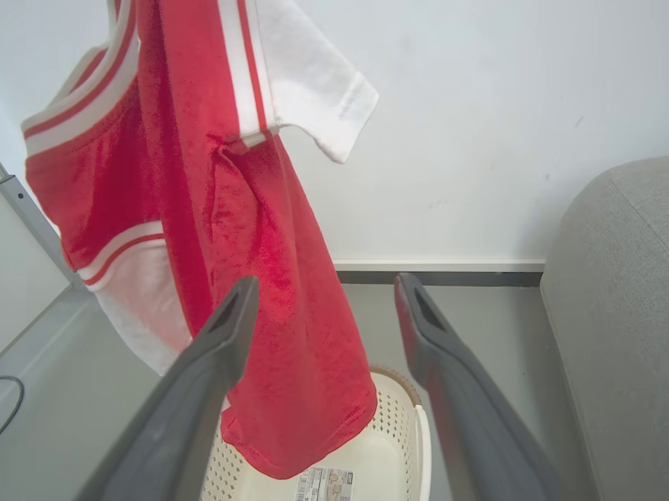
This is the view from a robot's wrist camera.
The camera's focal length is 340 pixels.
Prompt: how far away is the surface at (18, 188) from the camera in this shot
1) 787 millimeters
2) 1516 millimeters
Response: 1)

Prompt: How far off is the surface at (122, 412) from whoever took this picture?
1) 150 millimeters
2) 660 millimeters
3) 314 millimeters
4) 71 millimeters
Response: 2)

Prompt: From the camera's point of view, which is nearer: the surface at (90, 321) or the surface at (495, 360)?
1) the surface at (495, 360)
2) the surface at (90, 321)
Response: 1)

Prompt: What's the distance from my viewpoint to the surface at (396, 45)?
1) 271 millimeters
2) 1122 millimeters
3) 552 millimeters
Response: 3)

